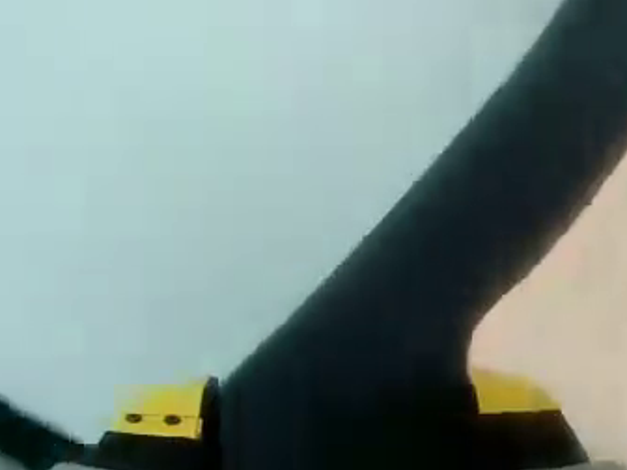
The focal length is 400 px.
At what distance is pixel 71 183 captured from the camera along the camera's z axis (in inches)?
11.28

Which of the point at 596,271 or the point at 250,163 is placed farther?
the point at 250,163

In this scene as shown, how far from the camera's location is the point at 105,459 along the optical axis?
6.3 centimetres

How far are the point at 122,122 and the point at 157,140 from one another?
34 mm

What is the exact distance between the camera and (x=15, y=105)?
0.25 meters

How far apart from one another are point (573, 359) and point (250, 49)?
0.31 m

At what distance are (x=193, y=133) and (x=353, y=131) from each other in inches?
5.53

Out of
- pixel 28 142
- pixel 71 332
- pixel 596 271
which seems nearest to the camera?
pixel 596 271

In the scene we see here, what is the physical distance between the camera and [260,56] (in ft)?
0.97

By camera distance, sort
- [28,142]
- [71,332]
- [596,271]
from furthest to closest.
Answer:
[71,332] > [28,142] > [596,271]

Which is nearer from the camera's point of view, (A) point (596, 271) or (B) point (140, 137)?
(A) point (596, 271)

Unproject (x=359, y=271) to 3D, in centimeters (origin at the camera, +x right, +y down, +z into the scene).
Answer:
(4.0, 3.2, 34.7)

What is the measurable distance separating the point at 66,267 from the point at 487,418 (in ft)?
1.15

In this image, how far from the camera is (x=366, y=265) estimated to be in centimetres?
34.6

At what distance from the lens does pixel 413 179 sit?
37.9 centimetres

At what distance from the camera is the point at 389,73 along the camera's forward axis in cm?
33.2

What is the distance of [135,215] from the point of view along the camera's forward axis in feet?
1.03

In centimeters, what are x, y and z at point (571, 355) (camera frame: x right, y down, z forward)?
(12.6, 6.2, 15.9)

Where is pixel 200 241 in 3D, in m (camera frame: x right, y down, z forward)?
(-0.099, 0.007, 0.339)

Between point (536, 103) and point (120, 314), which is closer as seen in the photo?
point (536, 103)

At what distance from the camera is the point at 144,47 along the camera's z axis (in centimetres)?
26.7

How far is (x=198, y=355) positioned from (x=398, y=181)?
26.6 cm

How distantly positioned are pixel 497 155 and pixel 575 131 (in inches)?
2.85
